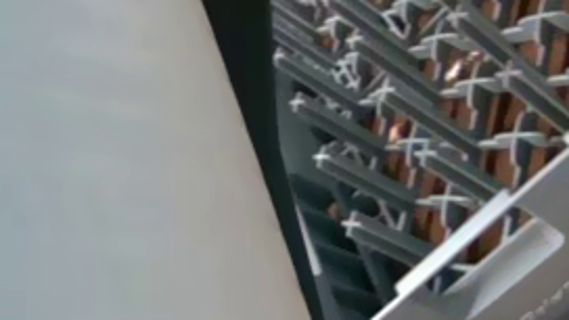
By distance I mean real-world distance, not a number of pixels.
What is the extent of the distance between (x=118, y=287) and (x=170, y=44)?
0.036 m

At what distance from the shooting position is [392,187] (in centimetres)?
41.9

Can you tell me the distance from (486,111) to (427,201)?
66 millimetres

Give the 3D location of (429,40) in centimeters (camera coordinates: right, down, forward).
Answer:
(9.7, -8.0, 45.5)

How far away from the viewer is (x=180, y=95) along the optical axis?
0.083m

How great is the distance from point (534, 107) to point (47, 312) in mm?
291

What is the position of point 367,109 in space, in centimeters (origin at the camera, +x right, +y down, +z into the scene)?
(6.0, -3.7, 49.5)

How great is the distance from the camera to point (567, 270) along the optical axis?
0.306m

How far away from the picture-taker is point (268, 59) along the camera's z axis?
0.113 metres

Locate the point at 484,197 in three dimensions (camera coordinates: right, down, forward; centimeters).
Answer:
(10.3, 1.9, 35.1)

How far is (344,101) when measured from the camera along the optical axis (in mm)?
493

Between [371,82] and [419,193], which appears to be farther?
[371,82]

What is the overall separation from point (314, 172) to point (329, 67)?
0.321ft

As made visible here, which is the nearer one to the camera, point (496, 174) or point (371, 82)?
point (496, 174)

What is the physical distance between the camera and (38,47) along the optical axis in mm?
71

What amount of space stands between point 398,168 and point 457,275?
3.92 inches

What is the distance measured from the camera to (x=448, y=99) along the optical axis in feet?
1.480

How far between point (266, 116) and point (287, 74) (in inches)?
16.20

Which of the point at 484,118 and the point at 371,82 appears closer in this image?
the point at 484,118

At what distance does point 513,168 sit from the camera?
38.9 centimetres

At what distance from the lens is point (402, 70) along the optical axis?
433mm
